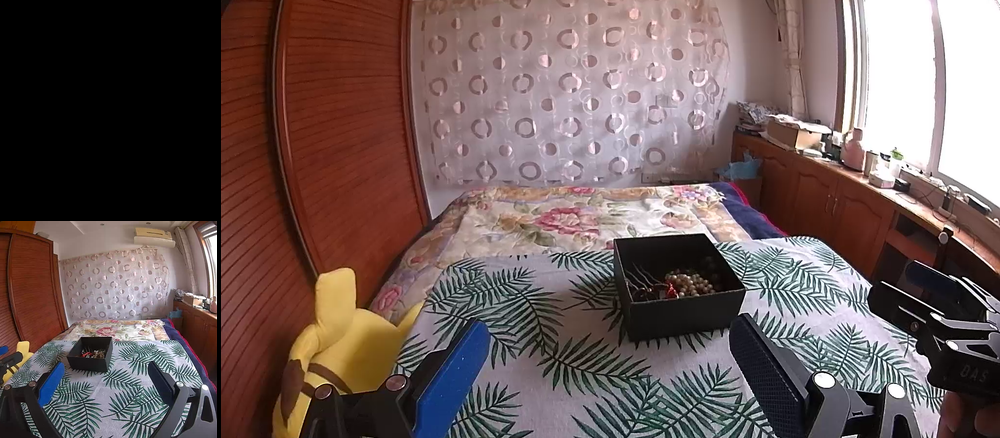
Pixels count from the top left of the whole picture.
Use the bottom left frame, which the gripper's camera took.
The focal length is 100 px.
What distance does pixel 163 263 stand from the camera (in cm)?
157.5

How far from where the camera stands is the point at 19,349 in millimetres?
483

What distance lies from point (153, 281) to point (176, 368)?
6.566ft

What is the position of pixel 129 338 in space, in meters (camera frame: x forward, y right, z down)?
(1.043, 0.210, 0.089)

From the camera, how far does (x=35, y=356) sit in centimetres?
39.1

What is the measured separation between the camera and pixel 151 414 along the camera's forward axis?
0.150 m

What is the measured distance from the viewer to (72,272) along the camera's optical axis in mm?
1943

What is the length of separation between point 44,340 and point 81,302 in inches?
54.43

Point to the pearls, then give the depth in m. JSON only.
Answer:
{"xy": [99, 354], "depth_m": 0.338}

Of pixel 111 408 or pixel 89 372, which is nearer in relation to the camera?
pixel 111 408

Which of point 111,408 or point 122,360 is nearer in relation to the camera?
point 111,408

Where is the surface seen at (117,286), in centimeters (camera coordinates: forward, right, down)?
(196.6, 18.4, -88.1)

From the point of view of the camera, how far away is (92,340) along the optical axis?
1.303ft

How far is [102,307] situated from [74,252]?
1482mm

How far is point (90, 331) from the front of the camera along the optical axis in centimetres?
128.4

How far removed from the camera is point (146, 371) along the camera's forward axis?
27.3 centimetres

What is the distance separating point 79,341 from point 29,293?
3.041 ft

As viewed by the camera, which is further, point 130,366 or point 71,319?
point 71,319
